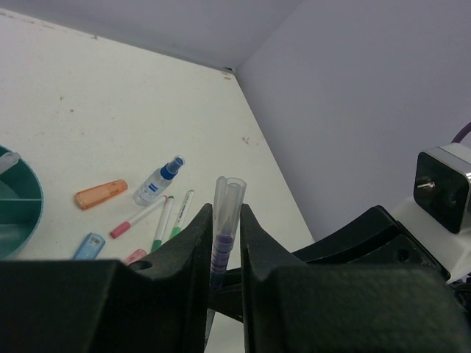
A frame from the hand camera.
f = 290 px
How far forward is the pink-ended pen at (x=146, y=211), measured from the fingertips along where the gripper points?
About 0.203m
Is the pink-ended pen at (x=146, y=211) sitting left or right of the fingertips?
Left
